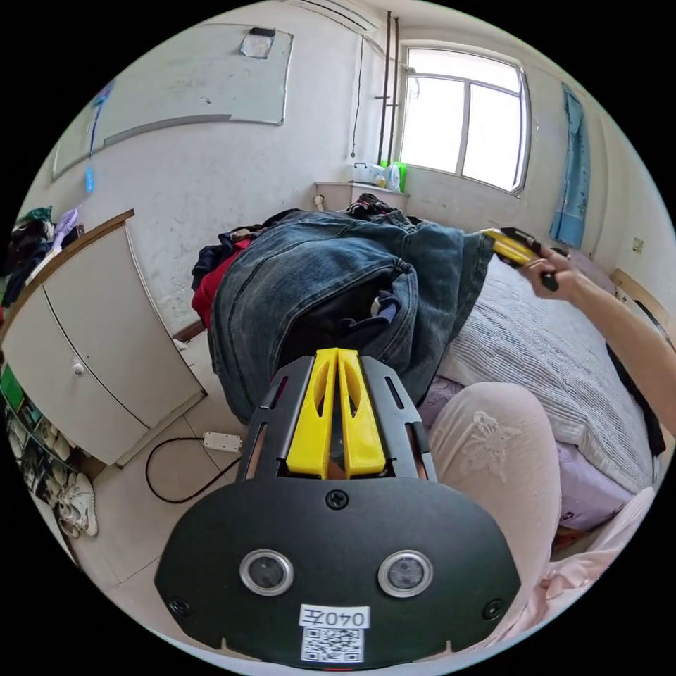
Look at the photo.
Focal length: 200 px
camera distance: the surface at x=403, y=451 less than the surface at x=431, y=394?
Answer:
yes
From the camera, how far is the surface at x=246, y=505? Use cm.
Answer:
approx. 4.2 cm
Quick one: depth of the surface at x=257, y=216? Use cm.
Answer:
approx. 102.9 cm
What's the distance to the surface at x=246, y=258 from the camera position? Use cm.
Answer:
approx. 34.7 cm
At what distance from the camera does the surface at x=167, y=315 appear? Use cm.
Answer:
approx. 81.7 cm
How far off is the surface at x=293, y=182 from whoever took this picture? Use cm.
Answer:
approx. 108.9 cm
